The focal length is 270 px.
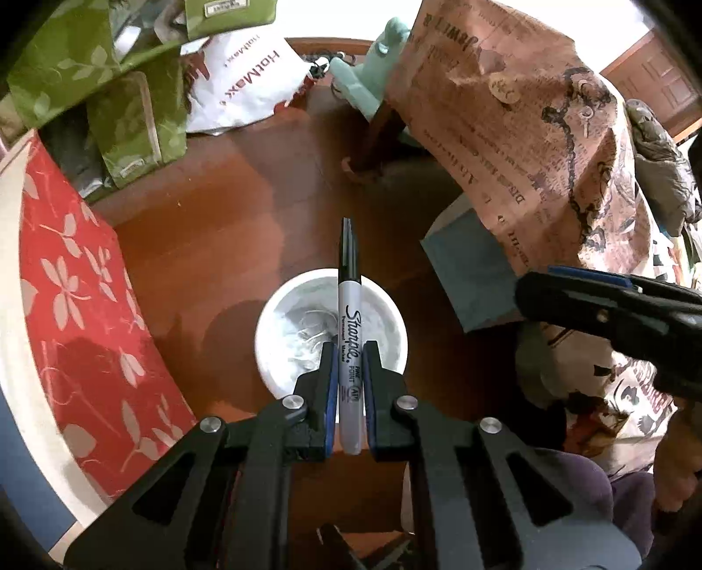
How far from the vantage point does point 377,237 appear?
57.7cm

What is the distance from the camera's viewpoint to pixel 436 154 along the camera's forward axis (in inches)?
13.05

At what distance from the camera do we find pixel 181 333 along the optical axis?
1.309ft

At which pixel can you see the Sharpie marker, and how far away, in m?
(349, 342), 0.121 m

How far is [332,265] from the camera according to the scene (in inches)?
20.74

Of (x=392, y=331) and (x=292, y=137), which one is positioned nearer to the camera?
(x=392, y=331)

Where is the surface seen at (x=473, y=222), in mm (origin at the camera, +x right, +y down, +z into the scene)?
(230, -114, 465)

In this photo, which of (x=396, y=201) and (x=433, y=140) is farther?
(x=396, y=201)

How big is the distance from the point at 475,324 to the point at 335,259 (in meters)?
0.337

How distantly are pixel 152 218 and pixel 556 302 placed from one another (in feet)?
1.972

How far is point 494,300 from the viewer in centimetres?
48.5

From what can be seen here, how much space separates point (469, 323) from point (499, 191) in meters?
0.393

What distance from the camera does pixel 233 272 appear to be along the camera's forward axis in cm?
45.8

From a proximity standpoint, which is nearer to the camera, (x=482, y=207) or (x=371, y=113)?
(x=482, y=207)

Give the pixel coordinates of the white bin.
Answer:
[281,333]

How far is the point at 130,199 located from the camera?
0.408 m

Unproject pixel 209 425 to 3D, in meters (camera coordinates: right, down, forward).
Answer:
(-0.041, 0.042, 0.063)

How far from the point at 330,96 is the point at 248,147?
0.326 metres

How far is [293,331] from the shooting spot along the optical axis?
0.456 metres
